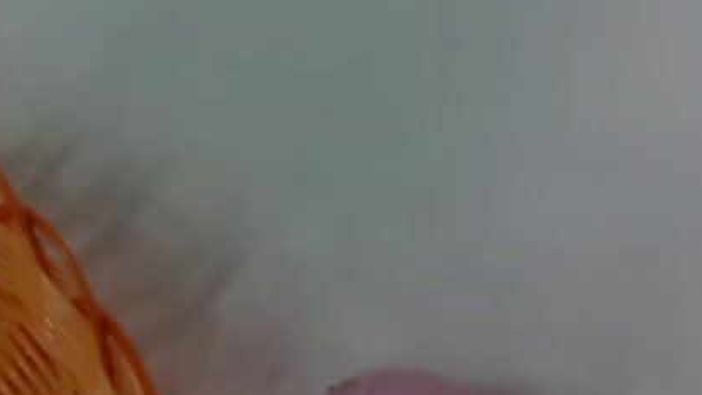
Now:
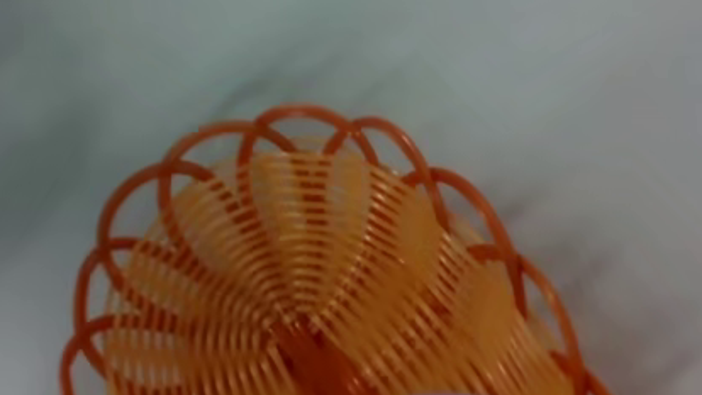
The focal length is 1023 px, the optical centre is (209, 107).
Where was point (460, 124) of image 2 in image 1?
[1, 80]
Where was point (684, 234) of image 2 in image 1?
[210, 155]
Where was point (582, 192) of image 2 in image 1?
[119, 130]
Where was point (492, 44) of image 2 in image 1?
out of view
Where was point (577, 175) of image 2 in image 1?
[113, 114]
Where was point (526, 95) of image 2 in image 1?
[60, 41]
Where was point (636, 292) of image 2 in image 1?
[173, 220]
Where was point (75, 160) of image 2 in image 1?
out of view
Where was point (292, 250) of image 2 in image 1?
out of view
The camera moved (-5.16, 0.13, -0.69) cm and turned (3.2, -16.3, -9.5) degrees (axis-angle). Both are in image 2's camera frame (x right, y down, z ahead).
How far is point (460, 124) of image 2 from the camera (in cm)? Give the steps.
In image 1: (1, 80)
Lens distortion: small
Without the rotation = (1, 80) rotated by (-3.2, 16.3, 9.5) degrees = (296, 128)
Parallax in x = 296 − 460 = -164 px
Pixels from centre = 296 − 209 = 87 px
Depth = (focal length × move right − pixels from centre × move ahead) / parallax = (1023 × (-5.16) − 87 × (-0.69)) / (-164) = (-5278.68 − (-60.03)) / (-164) = -5218.65 / (-164) = 31.8 cm
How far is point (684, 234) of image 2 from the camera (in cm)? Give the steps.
In image 1: (210, 155)
Lens distortion: small
Without the rotation = (210, 155) rotated by (-3.2, 16.3, 9.5) degrees = (495, 240)
Parallax in x = 495 − 684 = -189 px
Pixels from centre = 495 − 209 = 286 px
Depth = (focal length × move right − pixels from centre × move ahead) / parallax = (1023 × (-5.16) − 286 × (-0.69)) / (-189) = (-5278.68 − (-197.34)) / (-189) = -5081.34 / (-189) = 26.9 cm
